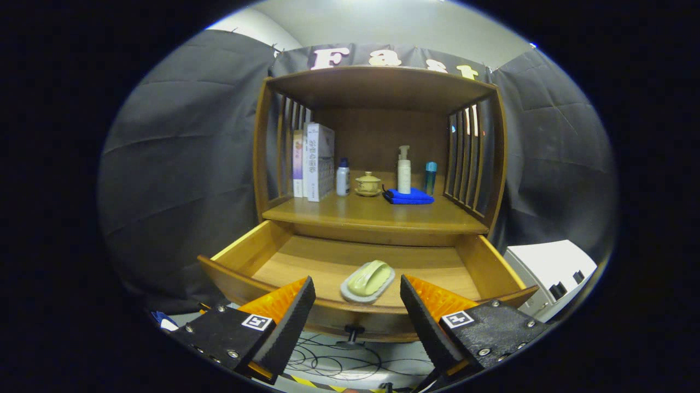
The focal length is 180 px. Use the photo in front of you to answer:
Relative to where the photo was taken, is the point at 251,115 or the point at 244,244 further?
the point at 251,115

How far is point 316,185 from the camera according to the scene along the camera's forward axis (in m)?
0.50

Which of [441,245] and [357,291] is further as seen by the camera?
[441,245]

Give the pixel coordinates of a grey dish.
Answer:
[368, 280]

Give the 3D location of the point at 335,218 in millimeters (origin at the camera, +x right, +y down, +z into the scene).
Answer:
(-41, 36, 392)

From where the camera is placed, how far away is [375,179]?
1.853 ft

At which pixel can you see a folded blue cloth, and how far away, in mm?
[408,197], 514 mm

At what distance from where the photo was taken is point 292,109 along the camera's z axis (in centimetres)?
45.7

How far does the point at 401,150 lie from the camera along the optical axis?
0.57 m

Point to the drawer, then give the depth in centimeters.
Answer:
(262, 248), 36.6 centimeters

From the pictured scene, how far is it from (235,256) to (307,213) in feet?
0.67

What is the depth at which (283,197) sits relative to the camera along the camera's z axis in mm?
492

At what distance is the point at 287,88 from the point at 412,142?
479 millimetres

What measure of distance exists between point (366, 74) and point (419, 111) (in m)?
0.35

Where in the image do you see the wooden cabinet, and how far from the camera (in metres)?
[378, 164], 0.657 metres

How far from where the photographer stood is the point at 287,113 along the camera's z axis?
449 mm

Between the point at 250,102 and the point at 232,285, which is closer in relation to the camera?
the point at 232,285

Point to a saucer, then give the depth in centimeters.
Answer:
(368, 194), 57.3 centimeters

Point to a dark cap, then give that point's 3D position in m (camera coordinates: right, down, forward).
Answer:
[344,163], at (-0.030, -0.146, 0.550)

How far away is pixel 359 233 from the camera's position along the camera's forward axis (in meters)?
0.48

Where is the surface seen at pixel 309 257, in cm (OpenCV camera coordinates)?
(-11.1, 15.4, 42.0)

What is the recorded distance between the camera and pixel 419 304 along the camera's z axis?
9.0 centimetres

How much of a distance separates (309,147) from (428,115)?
473 millimetres
